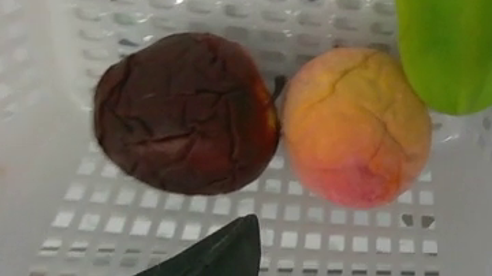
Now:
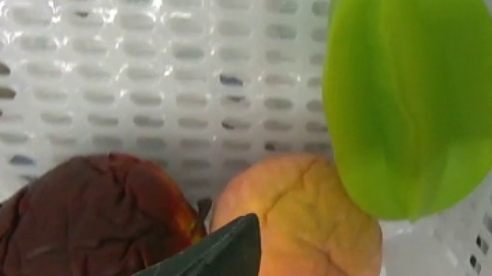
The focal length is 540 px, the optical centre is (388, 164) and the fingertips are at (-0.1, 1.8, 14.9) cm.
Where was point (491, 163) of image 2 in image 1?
out of view
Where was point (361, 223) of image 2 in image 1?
[415, 105]
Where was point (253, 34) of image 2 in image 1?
out of view
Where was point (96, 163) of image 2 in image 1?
[194, 36]
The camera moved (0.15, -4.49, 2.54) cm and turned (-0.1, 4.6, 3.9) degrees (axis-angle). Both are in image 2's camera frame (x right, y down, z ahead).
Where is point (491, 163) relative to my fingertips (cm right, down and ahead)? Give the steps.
Same point in image 1: out of view, so can't triangulate
Depth by eye ≈ 17.9 cm
Right of the camera = (x − centre x) × depth ÷ focal length = (491 − 388) × 17.9 ÷ 540 = 3.4 cm
Down from the camera = (y − centre y) × depth ÷ focal length = (163 − 164) × 17.9 ÷ 540 = 0.0 cm
Offset = (right, down, depth) − fingertips = (3.4, 0.0, 17.9) − (-0.1, 1.8, 14.9) = (3.5, -1.8, 3.0) cm
Between the fingers? no
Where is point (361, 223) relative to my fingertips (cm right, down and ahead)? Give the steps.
Same point in image 1: (415, 105)
Lens distortion: small
With the camera's turn undone = (415, 105) rotated by (0.1, -4.6, -3.9) degrees = (368, 104)
Parallax in y = 104 − 223 = -119 px
Pixels from centre = 104 − 164 = -60 px
Depth = (focal length × move down − pixels from centre × move ahead) ÷ parallax = (540 × (-4.49) − (-60) × 2.54) ÷ (-119) = (-2424.6 − (-152.4)) ÷ (-119) = -2272.2 ÷ (-119) = 19.1 cm
Right of the camera = (x − centre x) × depth ÷ focal length = (361 − 388) × 19.1 ÷ 540 = -1.0 cm
Down from the camera = (y − centre y) × depth ÷ focal length = (223 − 164) × 19.1 ÷ 540 = 2.1 cm
Offset = (right, down, depth) − fingertips = (-1.0, 2.1, 19.1) − (-0.1, 1.8, 14.9) = (-0.9, 0.3, 4.2) cm
Between the fingers? no
